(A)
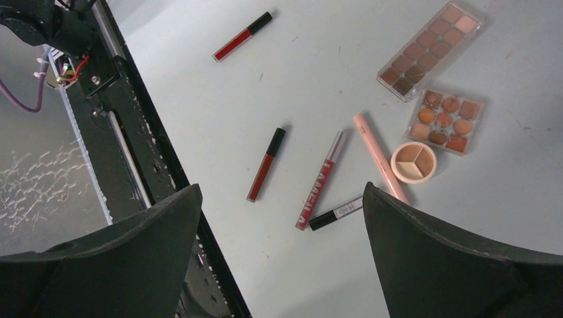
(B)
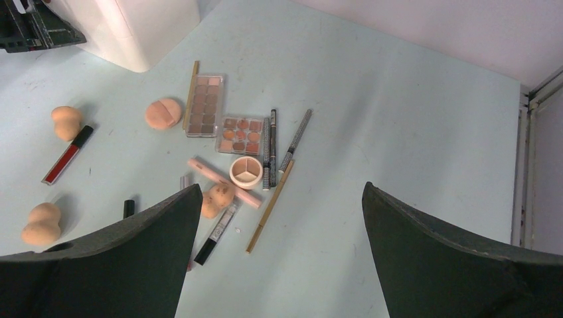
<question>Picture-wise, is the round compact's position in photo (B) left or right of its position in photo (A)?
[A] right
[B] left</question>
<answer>B</answer>
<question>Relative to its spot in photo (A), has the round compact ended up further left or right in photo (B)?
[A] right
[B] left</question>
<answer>B</answer>
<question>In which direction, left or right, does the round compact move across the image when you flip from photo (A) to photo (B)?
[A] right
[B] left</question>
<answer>B</answer>
